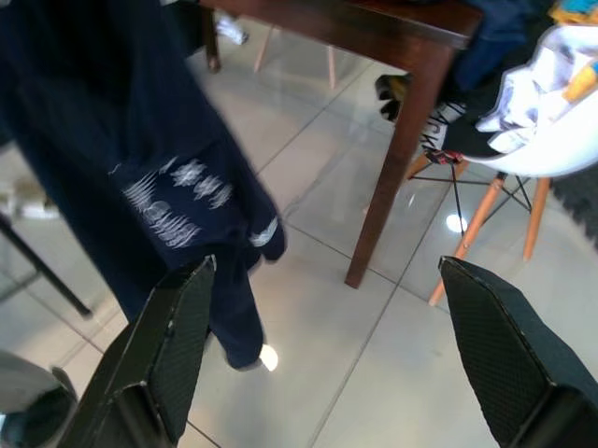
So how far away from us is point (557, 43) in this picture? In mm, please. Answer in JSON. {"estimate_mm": 605}
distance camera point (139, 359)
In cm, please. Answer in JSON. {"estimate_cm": 7.1}
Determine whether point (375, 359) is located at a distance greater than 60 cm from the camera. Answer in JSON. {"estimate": true}
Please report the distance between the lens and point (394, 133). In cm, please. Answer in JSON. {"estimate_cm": 64.0}
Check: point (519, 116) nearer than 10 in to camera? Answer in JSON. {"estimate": false}
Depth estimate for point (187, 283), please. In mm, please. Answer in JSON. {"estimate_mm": 88}
